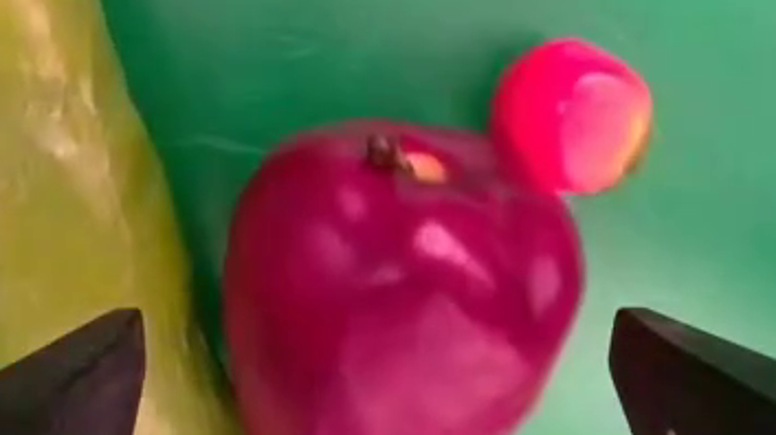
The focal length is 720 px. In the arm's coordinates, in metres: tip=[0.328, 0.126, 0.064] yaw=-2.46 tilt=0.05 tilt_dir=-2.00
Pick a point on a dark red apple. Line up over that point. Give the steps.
Dark red apple: pixel (396, 319)
Where the gripper would land: (394, 327)
Offset right in the image ≈ 0.001 m
Offset up in the image ≈ 0.001 m
Image right, in the arm's axes = (cos(yaw), sin(yaw)) = (cos(-2.46), sin(-2.46)) = (-0.777, -0.630)
Image up, in the arm's axes = (-sin(yaw), cos(yaw)) = (0.630, -0.777)
Move = offset right · image right + offset up · image up = 0.001 · (-0.777, -0.630) + 0.001 · (0.630, -0.777) = (0.000, -0.001) m
New position = tip + move = (0.328, 0.126) + (0.000, -0.001) = (0.328, 0.125) m
Distance to move = √(0.000² + (-0.001)²) = 0.001 m
Lined up to begin with (within 0.02 m)? 0.001 < 0.02, so yes
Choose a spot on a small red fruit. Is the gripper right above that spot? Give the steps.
Small red fruit: pixel (570, 115)
Where the gripper would land: (394, 327)
Offset right in the image ≈ 0.040 m
Offset up in the image ≈ 0.027 m
Image right, in the arm's axes = (cos(yaw), sin(yaw)) = (cos(-2.46), sin(-2.46)) = (-0.777, -0.630)
Image up, in the arm's axes = (-sin(yaw), cos(yaw)) = (0.630, -0.777)
Move = offset right · image right + offset up · image up = 0.040 · (-0.777, -0.630) + 0.027 · (0.630, -0.777) = (-0.014, -0.046) m
New position = tip + move = (0.328, 0.126) + (-0.014, -0.046) = (0.314, 0.080) m
Distance to move = √((-0.014)² + (-0.046)²) = 0.048 m
Lined up (within 0.02 m)? 0.048 ≥ 0.02, so no
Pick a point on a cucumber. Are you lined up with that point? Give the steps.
Cucumber: pixel (58, 185)
Where the gripper would land: (394, 327)
Offset right in the image ≈ -0.057 m
Offset up in the image ≈ 0.018 m
Image right, in the arm's axes = (cos(yaw), sin(yaw)) = (cos(-2.46), sin(-2.46)) = (-0.777, -0.630)
Image up, in the arm's axes = (-sin(yaw), cos(yaw)) = (0.630, -0.777)
Move = offset right · image right + offset up · image up = -0.057 · (-0.777, -0.630) + 0.018 · (0.630, -0.777) = (0.056, 0.022) m
New position = tip + move = (0.328, 0.126) + (0.056, 0.022) = (0.384, 0.148) m
Distance to move = √(0.056² + 0.022²) = 0.060 m
Lined up (within 0.02 m)? 0.060 ≥ 0.02, so no
